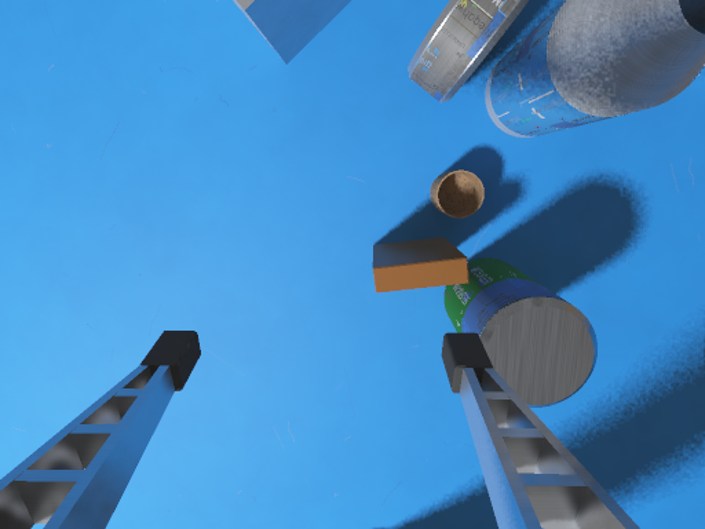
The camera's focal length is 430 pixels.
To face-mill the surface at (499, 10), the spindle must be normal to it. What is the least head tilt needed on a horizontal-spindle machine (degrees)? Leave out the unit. 85
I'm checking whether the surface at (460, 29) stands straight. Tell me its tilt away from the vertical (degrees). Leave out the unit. 68
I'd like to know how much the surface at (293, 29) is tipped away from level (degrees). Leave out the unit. 90
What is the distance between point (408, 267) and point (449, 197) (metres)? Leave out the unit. 0.097
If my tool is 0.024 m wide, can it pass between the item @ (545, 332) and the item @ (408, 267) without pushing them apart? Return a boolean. false
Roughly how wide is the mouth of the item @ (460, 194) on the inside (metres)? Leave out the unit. 0.031
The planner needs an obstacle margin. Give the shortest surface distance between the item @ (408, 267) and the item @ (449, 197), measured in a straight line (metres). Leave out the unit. 0.018
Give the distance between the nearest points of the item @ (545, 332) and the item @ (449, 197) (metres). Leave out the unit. 0.039
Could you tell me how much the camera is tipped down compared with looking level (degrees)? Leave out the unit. 78
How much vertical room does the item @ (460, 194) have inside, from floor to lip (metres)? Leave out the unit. 0.026
